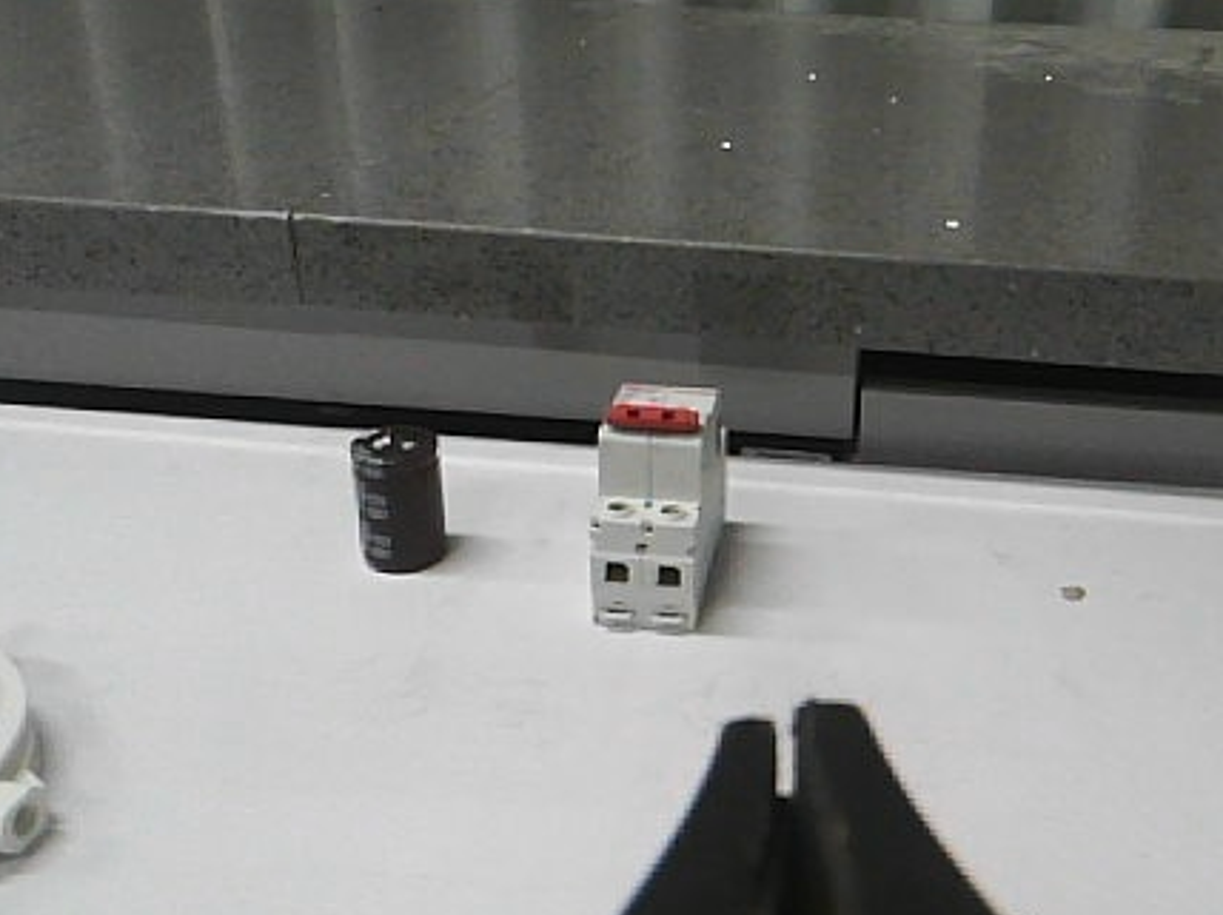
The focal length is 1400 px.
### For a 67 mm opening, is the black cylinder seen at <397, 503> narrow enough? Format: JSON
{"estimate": true}

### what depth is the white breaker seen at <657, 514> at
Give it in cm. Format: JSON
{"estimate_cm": 46.5}

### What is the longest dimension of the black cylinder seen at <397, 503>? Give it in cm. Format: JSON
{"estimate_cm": 5.2}

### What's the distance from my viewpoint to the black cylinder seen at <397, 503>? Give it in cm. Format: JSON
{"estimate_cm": 49.0}

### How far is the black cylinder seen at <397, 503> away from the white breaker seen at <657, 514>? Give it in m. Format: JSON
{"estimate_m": 0.096}

